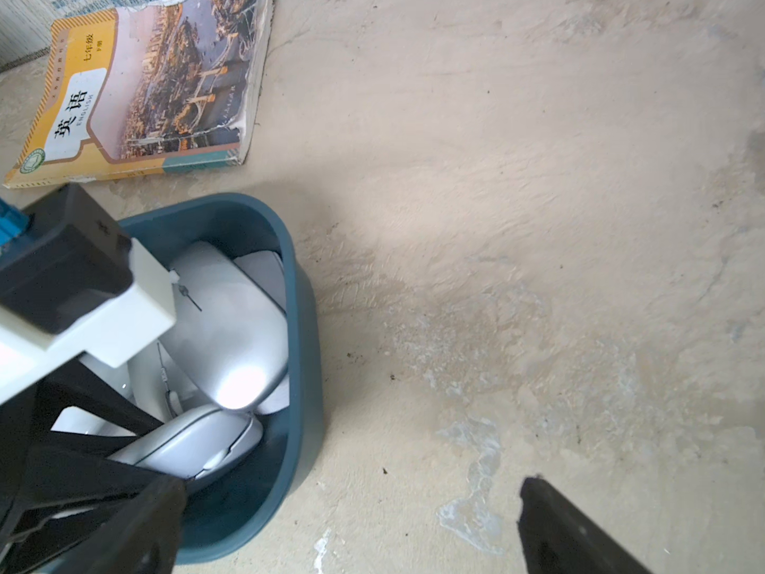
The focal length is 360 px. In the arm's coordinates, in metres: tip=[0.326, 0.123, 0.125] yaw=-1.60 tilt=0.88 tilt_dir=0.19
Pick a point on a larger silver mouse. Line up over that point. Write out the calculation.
Larger silver mouse: at (226, 339)
Spot straight below the gripper: (405, 479)
Offset right in the picture ~ -0.092 m
Offset up in the picture ~ 0.066 m
Picture right, in the arm's axes = (cos(yaw), sin(yaw)) = (cos(-1.60), sin(-1.60)) = (-0.029, -1.000)
Picture up, in the arm's axes = (-sin(yaw), cos(yaw)) = (1.000, -0.029)
Move = offset right * picture right + offset up * picture up = -0.092 * (-0.029, -1.000) + 0.066 * (1.000, -0.029) = (0.069, 0.090) m
New position = tip + move = (0.326, 0.123) + (0.069, 0.090) = (0.395, 0.213) m
Distance to move = sqrt(0.069**2 + 0.090**2) = 0.113 m
Lined up already (within 0.02 m)? 0.113 >= 0.02, so no
